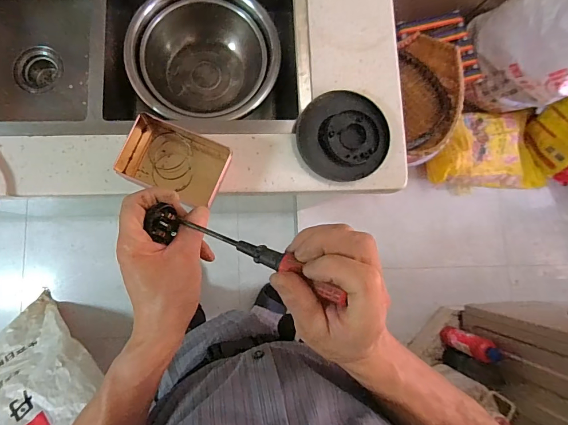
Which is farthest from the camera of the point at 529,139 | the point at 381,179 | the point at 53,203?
the point at 529,139

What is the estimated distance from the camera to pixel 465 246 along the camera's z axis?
150.4 centimetres

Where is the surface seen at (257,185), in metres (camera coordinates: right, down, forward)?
(-0.048, -0.047, 0.589)

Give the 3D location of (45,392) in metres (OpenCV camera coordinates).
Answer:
(-0.641, 0.481, 0.903)

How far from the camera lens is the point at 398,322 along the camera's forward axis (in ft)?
4.617

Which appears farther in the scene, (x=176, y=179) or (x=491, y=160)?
(x=491, y=160)

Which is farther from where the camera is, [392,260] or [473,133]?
[392,260]

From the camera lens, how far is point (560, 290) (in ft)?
4.879

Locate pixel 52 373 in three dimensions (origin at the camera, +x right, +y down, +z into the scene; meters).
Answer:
(-0.650, 0.448, 0.944)

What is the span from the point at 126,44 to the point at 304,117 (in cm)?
37.3

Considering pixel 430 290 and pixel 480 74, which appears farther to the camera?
pixel 430 290

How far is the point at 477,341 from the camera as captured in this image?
120.2cm

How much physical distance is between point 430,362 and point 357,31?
1.142 metres

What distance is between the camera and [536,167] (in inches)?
58.45

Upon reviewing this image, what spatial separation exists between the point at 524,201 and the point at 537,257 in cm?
26.2

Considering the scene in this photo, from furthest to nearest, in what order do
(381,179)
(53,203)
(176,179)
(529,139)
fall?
(529,139) > (53,203) > (381,179) > (176,179)

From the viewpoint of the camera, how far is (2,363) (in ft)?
3.260

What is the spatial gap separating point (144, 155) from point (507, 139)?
4.176 feet

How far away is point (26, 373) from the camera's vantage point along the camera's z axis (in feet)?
3.081

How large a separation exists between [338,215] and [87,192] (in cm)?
97.6

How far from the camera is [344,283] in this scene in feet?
0.808

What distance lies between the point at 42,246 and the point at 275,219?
2.948ft

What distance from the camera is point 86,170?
1.768ft
